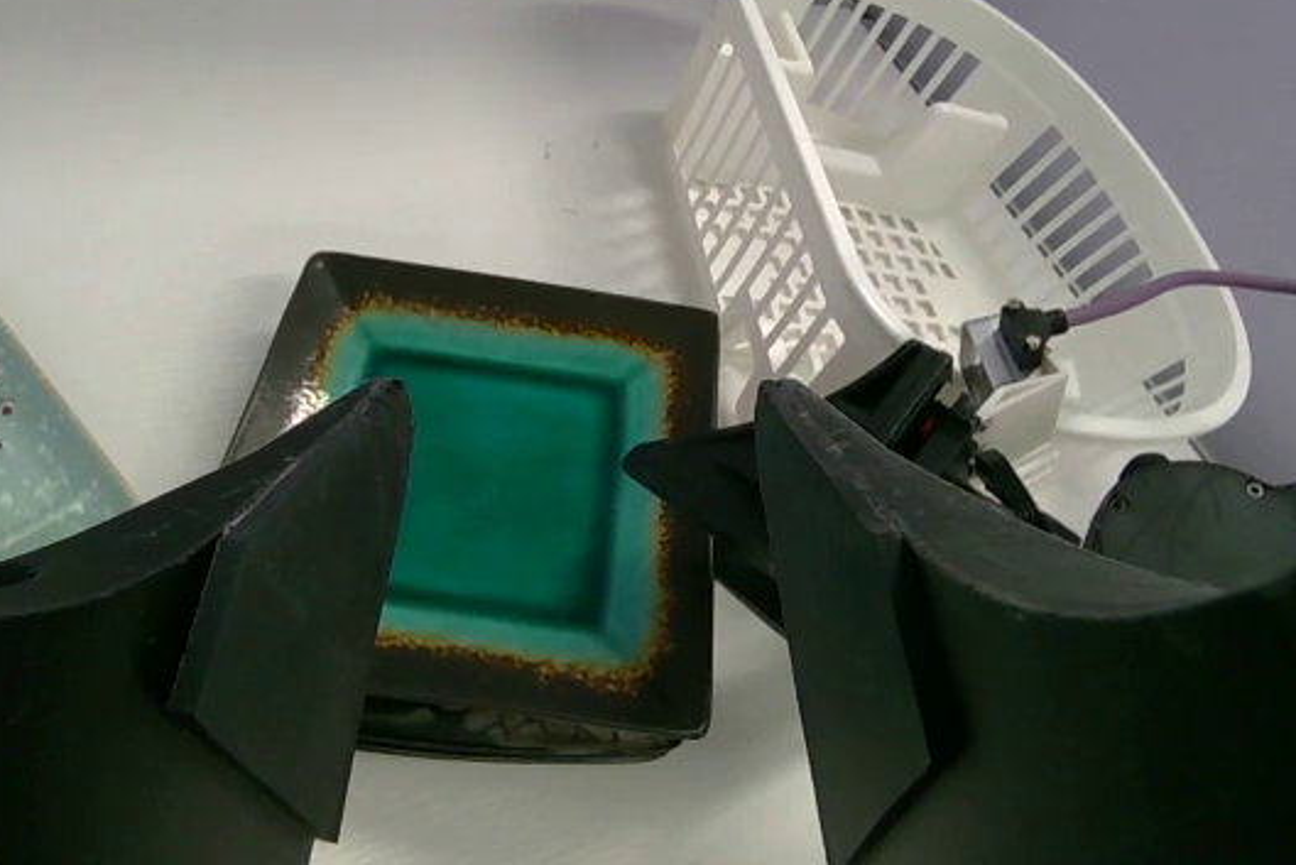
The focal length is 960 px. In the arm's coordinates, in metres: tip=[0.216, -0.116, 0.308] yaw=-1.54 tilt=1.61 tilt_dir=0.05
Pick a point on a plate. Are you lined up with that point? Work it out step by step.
Plate: at (552, 589)
Spot straight below the gripper: (290, 822)
Gap right in the picture ~ 0.078 m
Gap up in the picture ~ 0.080 m
Picture right, in the arm's axes = (cos(yaw), sin(yaw)) = (cos(-1.54), sin(-1.54)) = (0.031, -1.000)
Picture up, in the arm's axes = (-sin(yaw), cos(yaw)) = (1.000, 0.031)
Move = gap right * picture right + gap up * picture up = 0.078 * (0.031, -1.000) + 0.080 * (1.000, 0.031) = (0.082, -0.076) m
Target = tip + move = (0.216, -0.116) + (0.082, -0.076) = (0.298, -0.192) m
Distance to move = sqrt(0.082**2 + (-0.076)**2) = 0.112 m
Lined up (within 0.02 m)? 0.112 >= 0.02, so no
